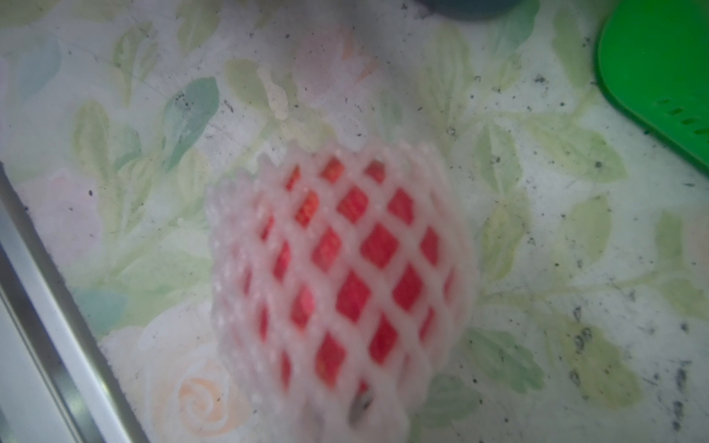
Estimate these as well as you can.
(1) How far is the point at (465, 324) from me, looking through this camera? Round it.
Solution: 12 cm
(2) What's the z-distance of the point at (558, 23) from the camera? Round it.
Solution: 14 cm
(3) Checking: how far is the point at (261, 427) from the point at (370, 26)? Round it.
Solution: 19 cm
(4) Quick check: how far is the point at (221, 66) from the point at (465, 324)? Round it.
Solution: 17 cm
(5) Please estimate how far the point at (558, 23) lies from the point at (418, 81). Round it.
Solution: 9 cm
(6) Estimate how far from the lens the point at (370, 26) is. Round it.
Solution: 13 cm
